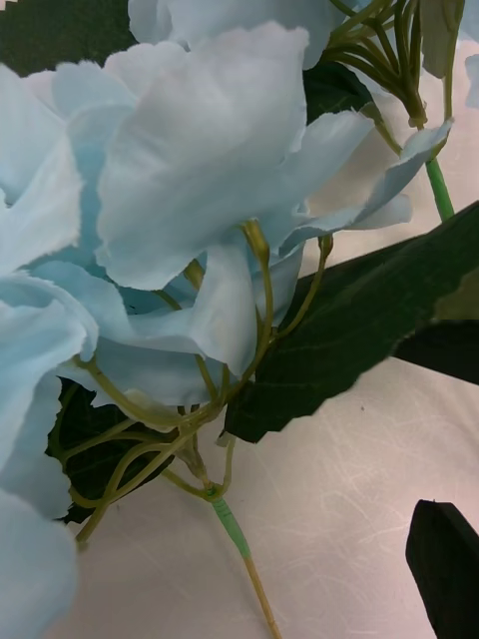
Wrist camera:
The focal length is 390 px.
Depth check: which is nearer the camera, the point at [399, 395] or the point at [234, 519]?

The point at [234, 519]

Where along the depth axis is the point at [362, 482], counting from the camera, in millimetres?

166 mm

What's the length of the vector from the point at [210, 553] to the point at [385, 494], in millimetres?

82 mm

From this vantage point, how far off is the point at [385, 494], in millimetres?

171 mm

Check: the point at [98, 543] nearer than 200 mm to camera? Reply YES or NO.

YES

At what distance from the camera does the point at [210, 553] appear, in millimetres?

138 mm

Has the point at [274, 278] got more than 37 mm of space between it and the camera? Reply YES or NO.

YES

